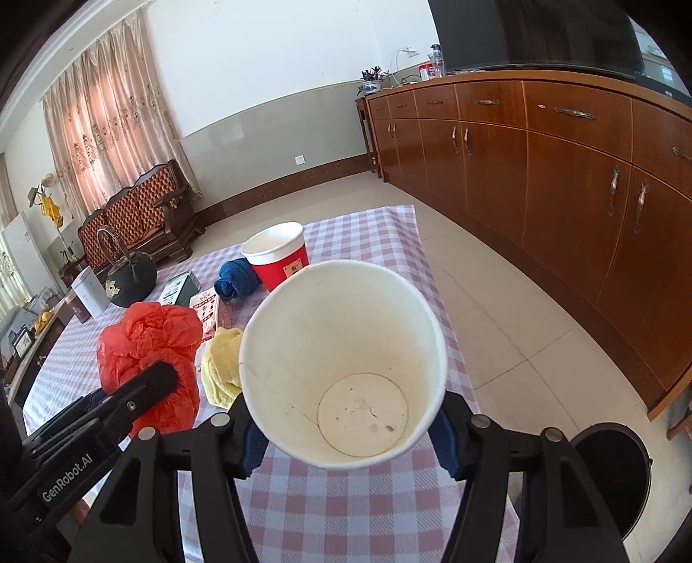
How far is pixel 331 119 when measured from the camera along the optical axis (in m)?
2.093

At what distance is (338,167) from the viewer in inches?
95.13

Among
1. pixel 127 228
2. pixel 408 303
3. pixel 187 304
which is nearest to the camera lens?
pixel 408 303

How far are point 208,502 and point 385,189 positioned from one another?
2109 millimetres

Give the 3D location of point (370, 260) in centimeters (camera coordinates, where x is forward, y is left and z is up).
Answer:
(34.2, -2.7, 5.0)

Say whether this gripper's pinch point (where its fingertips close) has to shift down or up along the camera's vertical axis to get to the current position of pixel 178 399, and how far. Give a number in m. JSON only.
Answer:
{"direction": "down", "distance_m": 0.020}

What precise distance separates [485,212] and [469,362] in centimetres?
67.0

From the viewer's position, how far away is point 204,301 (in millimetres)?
304

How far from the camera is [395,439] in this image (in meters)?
0.102

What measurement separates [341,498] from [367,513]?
2.1 centimetres

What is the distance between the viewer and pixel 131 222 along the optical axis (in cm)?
192.0

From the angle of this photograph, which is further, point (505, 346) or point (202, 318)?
point (505, 346)

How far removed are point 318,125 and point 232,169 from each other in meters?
0.931

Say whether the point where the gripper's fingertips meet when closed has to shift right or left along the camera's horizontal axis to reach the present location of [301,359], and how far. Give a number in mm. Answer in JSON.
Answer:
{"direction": "left", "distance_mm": 20}

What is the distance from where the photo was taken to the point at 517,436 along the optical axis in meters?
0.066

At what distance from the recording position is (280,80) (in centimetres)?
176.5

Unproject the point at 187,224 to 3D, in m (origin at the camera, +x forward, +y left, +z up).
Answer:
(2.008, 1.453, 0.667)

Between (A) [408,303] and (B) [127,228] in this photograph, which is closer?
(A) [408,303]

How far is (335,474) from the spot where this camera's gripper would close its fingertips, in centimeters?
8.5

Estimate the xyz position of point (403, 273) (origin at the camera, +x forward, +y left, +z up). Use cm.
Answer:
(30.1, -6.3, 2.8)

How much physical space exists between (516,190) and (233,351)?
97.7cm

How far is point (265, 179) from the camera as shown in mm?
2325

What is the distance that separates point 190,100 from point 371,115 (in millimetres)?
1722

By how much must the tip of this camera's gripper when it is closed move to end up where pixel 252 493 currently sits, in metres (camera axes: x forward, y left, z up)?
(0.017, 0.071, -0.106)

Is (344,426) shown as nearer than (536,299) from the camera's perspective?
Yes

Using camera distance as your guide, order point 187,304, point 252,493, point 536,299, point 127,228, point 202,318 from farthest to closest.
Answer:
point 127,228
point 536,299
point 187,304
point 202,318
point 252,493

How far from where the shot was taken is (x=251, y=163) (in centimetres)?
219.2
